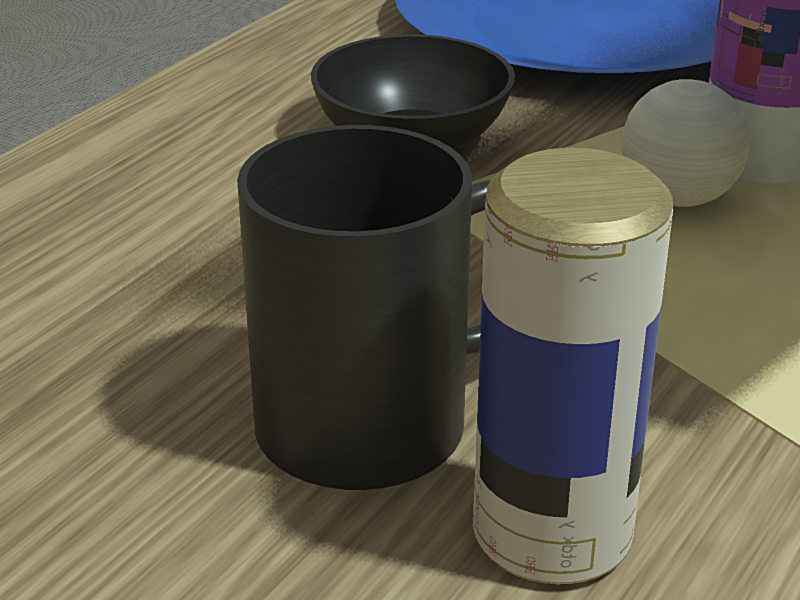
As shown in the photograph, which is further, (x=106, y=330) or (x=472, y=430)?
(x=106, y=330)

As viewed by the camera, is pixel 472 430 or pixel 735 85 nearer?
pixel 472 430

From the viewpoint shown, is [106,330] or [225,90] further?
[225,90]

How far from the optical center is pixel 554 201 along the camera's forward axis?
39.2 centimetres

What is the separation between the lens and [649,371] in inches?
16.59

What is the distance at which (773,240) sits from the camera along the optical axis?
635mm

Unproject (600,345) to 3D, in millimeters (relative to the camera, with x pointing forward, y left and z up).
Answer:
(400, -57, -13)

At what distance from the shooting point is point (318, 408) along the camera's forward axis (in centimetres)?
47.7

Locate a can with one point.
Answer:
[566, 359]

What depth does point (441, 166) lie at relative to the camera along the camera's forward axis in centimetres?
49.2

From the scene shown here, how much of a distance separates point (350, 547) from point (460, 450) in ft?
0.209

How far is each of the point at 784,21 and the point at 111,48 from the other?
253.4 centimetres

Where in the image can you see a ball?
(688, 139)

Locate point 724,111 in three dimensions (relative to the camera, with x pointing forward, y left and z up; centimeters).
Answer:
(62.8, -14.4, 8.4)

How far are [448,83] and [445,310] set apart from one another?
0.971 ft

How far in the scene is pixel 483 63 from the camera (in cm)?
72.9

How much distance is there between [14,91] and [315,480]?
2494 mm

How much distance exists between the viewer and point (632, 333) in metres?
0.403

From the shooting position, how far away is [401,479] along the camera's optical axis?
49.6 centimetres
